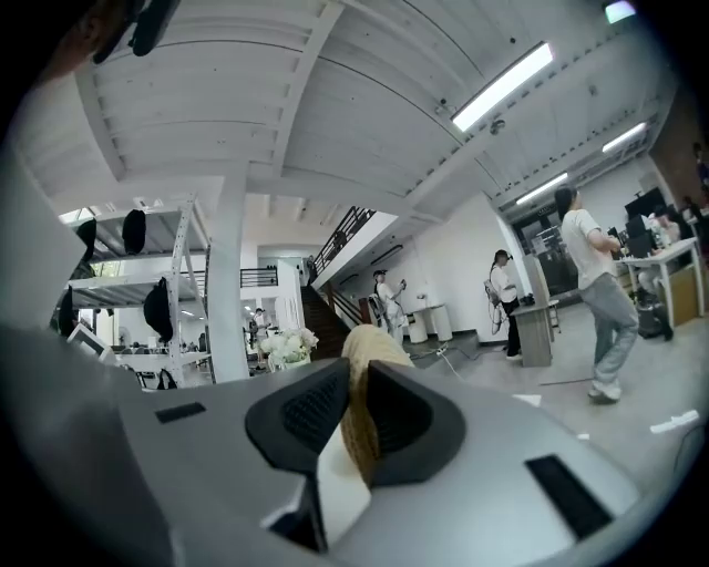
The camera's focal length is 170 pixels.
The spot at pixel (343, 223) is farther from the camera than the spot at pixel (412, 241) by 1.08 m.
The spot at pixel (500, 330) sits 2.36 m from the camera.
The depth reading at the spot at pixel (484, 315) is 2.61 m.
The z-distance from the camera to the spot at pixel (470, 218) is 2.78 m.
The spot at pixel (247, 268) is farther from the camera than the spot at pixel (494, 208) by 3.13 m.
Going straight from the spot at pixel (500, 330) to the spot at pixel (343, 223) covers 4.77 m.
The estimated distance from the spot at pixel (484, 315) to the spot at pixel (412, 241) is 2.28 m.
